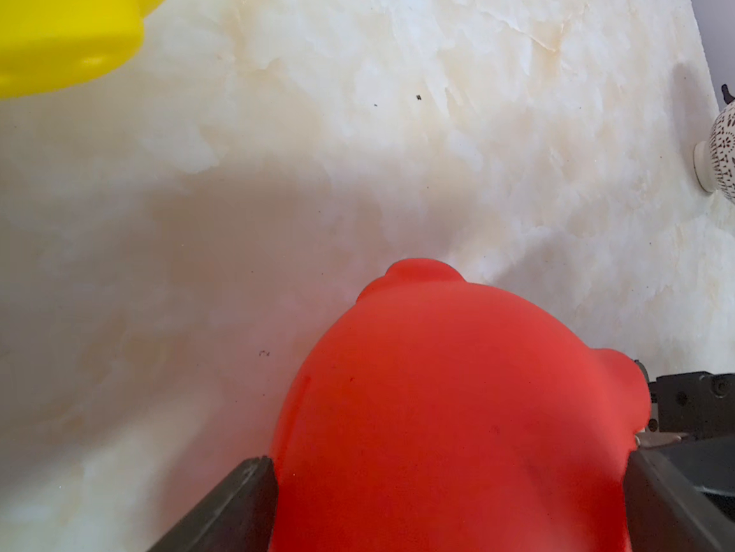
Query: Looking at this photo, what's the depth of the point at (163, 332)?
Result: 5.6 in
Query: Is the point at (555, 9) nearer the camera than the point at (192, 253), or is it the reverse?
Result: the point at (192, 253)
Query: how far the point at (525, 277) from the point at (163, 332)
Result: 6.8 in
